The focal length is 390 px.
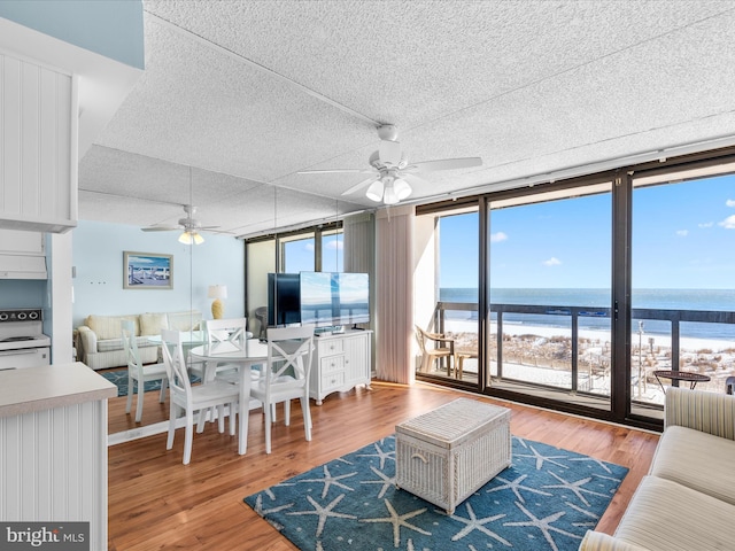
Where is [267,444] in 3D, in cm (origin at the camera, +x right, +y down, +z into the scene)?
(-77, 130, 297)

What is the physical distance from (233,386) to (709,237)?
13.8 ft

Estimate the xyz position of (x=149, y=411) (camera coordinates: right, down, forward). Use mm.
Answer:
(-1964, 1228, 3490)

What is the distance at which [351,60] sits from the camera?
1.96 m

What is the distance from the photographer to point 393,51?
1885mm

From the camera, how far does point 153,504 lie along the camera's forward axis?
2275 mm

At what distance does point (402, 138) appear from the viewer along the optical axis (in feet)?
9.78

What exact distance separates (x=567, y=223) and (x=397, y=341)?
2465 mm

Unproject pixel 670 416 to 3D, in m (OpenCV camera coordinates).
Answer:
(1.88, 0.88, 2.41)

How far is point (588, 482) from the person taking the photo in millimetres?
2527

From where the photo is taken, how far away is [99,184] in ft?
10.3

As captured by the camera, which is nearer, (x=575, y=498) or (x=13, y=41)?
(x=13, y=41)

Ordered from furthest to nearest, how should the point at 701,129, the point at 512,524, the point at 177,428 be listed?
the point at 177,428, the point at 701,129, the point at 512,524

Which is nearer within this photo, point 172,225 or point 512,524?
point 512,524

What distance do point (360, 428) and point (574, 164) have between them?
3.21m

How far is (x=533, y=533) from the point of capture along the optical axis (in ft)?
6.61

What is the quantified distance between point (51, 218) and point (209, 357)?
1.66 meters

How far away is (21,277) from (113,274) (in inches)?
21.4

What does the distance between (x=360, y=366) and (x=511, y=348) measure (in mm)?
1823

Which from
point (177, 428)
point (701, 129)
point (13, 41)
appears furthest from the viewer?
point (177, 428)

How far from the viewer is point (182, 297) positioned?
3.43 m

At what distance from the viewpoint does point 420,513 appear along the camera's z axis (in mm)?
2186
